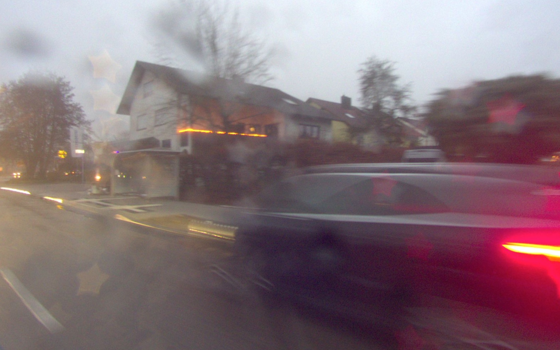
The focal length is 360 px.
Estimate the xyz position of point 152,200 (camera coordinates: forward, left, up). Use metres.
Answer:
(17.56, 6.37, -1.24)

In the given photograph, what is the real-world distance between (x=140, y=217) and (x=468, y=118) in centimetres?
1014

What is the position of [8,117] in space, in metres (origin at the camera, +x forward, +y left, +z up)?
(53.57, 42.10, 8.73)

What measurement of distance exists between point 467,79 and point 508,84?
2.40 metres

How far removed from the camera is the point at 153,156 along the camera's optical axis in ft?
63.3

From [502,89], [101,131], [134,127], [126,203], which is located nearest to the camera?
[502,89]

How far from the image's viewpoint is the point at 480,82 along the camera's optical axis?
1112cm

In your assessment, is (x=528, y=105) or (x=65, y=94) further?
(x=65, y=94)

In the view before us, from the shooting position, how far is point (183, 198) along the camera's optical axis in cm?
1823

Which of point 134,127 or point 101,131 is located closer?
point 101,131

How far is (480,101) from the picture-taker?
10105 mm

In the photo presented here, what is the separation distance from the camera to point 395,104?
27147 millimetres

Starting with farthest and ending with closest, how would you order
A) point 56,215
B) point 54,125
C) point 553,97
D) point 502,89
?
point 54,125 > point 56,215 > point 502,89 > point 553,97

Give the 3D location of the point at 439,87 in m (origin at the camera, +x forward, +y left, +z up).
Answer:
(12.72, -5.64, 3.02)

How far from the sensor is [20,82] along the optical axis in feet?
163

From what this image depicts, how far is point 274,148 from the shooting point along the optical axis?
1513 centimetres

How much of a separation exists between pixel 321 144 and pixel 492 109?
7166 millimetres

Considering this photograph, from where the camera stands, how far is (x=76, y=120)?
53169mm

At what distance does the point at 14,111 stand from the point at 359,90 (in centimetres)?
4883

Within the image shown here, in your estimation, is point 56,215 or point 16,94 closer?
point 56,215

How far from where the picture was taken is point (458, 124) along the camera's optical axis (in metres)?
9.60

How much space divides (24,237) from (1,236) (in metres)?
0.63

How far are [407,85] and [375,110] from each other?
11.0ft
